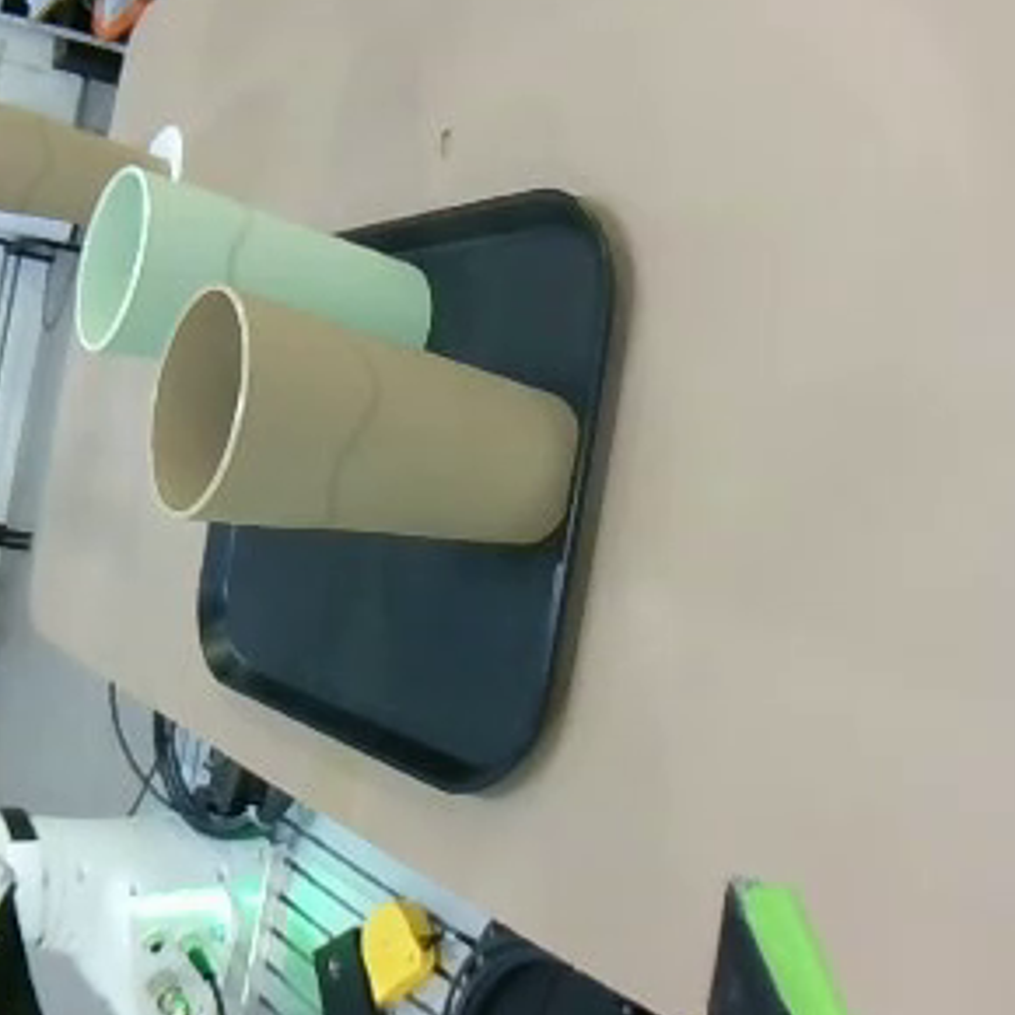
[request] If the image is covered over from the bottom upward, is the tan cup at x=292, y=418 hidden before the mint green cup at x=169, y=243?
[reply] yes
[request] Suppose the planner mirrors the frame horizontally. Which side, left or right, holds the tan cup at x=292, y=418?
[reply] right
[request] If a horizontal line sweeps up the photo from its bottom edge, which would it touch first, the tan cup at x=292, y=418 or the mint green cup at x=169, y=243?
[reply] the tan cup
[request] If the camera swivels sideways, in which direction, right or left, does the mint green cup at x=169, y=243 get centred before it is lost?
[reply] left
